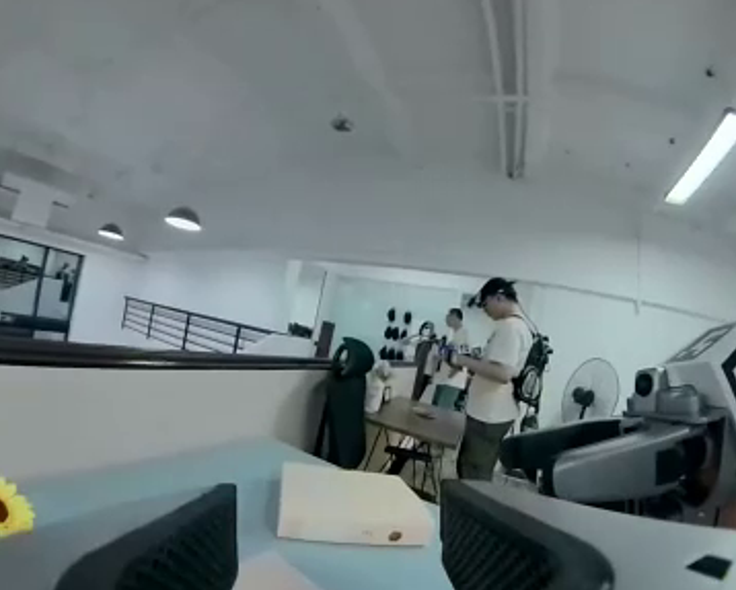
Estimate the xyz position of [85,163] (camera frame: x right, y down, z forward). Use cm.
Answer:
(-492.4, -253.5, 408.2)

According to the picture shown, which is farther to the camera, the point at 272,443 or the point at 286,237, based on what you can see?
the point at 286,237

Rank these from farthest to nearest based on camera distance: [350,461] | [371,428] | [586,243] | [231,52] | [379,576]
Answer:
[586,243], [231,52], [371,428], [350,461], [379,576]

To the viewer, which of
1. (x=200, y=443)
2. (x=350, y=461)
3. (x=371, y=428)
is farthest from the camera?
(x=371, y=428)

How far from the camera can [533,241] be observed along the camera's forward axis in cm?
334.9

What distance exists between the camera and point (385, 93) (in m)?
2.852

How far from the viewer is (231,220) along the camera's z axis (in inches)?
199.71

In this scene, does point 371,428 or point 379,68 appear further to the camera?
point 379,68

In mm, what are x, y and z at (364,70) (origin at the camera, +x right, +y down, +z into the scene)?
(12, -2078, 2592)

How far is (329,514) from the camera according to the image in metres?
0.501

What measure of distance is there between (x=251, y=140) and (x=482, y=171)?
3.051m

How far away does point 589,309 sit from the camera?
3.019 metres

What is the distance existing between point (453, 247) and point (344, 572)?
3.584m

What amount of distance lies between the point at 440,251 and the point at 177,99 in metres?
3.681

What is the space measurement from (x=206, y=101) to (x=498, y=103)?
315.5 cm

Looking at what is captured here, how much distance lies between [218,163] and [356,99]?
2.655 meters

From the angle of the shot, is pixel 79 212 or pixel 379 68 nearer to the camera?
pixel 379 68

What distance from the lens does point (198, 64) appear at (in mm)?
2571

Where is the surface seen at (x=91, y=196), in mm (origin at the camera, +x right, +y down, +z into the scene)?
(-5548, -2207, 4847)

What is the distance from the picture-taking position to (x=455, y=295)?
16.601ft

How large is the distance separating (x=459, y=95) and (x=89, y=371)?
11.199 ft

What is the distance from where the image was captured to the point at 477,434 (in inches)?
63.38

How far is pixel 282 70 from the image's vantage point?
2.727 m
